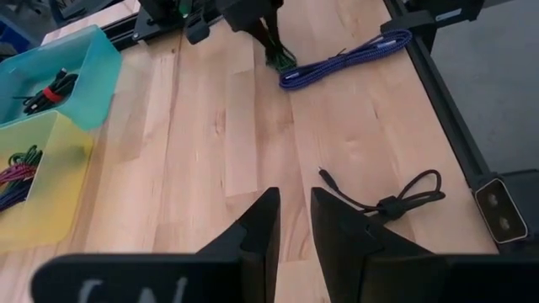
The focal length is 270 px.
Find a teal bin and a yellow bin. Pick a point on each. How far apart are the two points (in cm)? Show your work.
Teal bin: at (38, 66), depth ≈ 55.2 cm
Yellow bin: at (36, 222), depth ≈ 33.2 cm
Difference in the image plane ≈ 32.5 cm
Depth difference = 55.2 - 33.2 = 22.0 cm
Total distance = √(difference in the image plane² + depth difference²) = √(32.5² + 22.0²) = 39.2 cm
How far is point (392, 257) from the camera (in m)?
0.057
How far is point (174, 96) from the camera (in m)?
0.428
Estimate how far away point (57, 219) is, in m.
0.357
